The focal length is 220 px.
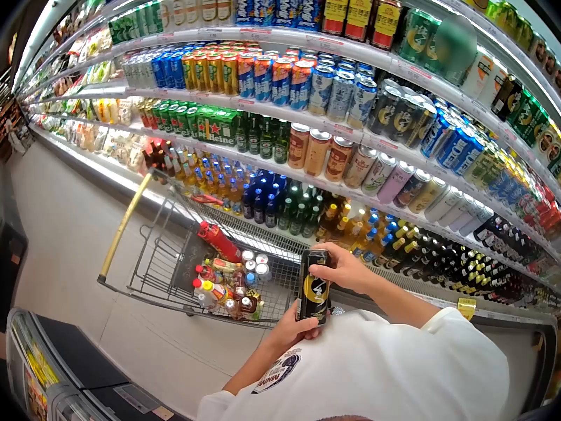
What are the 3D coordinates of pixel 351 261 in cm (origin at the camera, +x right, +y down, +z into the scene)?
(14.2, 10.3, 40.8)

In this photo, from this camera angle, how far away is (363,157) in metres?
0.728

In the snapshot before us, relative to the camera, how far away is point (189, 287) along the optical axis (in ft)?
2.760

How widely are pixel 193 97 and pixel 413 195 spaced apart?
3.169 ft

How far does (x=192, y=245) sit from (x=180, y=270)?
5.39 inches

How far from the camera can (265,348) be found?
380 mm

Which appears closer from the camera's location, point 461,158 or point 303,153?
point 461,158

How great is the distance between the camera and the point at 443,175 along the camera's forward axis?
58.2cm

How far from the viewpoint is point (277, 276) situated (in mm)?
1068

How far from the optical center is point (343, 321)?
0.369 m

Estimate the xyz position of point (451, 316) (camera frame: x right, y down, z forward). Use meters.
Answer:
(0.317, 0.200, 0.268)

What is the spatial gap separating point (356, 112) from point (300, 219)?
0.585m

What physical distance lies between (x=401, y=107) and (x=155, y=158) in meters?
1.240

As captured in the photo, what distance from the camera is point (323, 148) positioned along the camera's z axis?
0.767m

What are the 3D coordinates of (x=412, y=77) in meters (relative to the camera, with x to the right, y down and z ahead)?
(0.341, -0.346, 0.399)

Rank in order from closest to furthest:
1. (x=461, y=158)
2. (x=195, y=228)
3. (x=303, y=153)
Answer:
(x=461, y=158), (x=303, y=153), (x=195, y=228)

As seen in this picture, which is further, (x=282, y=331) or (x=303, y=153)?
(x=303, y=153)

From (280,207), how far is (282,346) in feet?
2.562

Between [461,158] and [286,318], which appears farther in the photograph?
[461,158]

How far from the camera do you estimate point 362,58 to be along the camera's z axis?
432mm

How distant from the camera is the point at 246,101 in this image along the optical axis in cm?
69.3

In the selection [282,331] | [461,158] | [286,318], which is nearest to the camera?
[282,331]

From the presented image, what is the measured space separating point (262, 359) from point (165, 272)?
0.559 m
